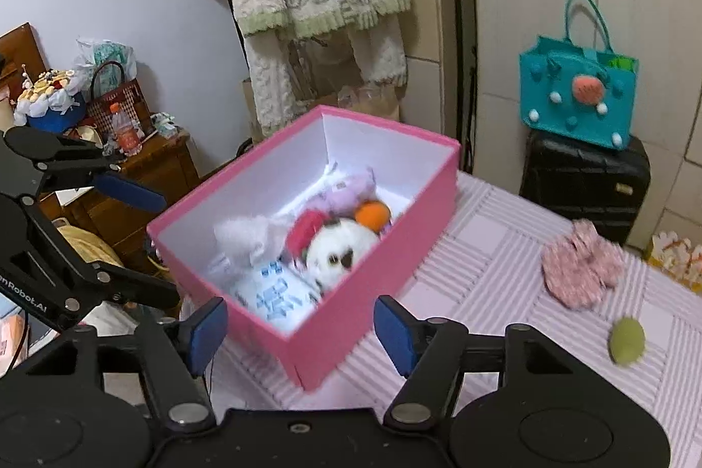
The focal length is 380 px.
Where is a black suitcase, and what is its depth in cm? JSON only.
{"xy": [583, 183], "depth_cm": 72.9}
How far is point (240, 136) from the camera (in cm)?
172.3
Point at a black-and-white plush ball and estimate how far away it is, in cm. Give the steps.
Location: (340, 249)
Edges: (306, 279), (359, 224)
Apparent size = sqrt((359 - 306)^2 + (279 - 224)^2) = 76 px
Real size ≈ 7.7 cm
Distance = focal length * real size / apparent size = 380 * 7.7 / 76 = 38.5 cm
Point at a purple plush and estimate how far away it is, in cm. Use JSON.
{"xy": [351, 188], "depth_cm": 43.4}
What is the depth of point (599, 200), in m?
0.717
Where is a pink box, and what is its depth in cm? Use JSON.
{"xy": [345, 325], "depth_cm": 31.0}
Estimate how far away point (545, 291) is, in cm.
34.1
